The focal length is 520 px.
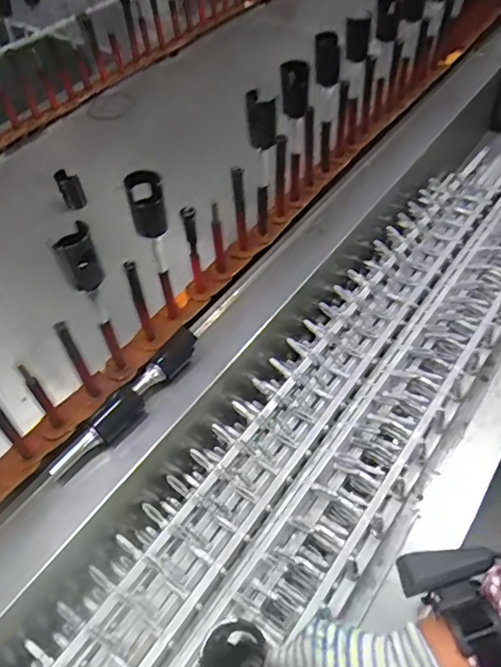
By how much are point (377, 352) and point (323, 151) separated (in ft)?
1.175

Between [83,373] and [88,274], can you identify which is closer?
[88,274]

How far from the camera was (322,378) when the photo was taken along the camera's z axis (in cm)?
78.1

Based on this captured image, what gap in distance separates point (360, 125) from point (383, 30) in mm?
152

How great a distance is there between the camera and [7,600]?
0.637 metres

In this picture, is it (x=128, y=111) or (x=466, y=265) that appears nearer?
(x=466, y=265)

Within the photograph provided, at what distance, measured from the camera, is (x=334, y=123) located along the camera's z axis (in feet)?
2.883

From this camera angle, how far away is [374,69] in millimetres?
913

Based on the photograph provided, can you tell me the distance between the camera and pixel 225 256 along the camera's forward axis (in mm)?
800

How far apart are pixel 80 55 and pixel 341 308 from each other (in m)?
0.802

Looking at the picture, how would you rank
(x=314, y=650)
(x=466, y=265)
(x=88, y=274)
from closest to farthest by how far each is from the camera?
(x=314, y=650) → (x=88, y=274) → (x=466, y=265)

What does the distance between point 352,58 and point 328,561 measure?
2.504ft

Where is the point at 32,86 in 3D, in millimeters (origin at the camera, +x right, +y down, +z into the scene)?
(-445, -505, 1064)

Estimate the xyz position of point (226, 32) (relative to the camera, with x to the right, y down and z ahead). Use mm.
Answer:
(-81, -1021, 1765)

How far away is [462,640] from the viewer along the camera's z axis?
354 mm

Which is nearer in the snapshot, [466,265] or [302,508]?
[302,508]

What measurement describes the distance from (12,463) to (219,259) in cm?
38.9

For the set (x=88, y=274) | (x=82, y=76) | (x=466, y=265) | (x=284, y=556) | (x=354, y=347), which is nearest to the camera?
(x=88, y=274)

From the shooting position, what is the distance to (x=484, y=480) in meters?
0.879

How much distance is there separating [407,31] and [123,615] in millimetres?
1004

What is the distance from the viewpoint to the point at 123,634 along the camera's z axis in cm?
58.2

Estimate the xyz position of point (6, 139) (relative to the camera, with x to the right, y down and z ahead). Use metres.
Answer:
(-0.503, -0.399, 1.074)

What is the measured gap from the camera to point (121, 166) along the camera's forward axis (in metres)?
0.972
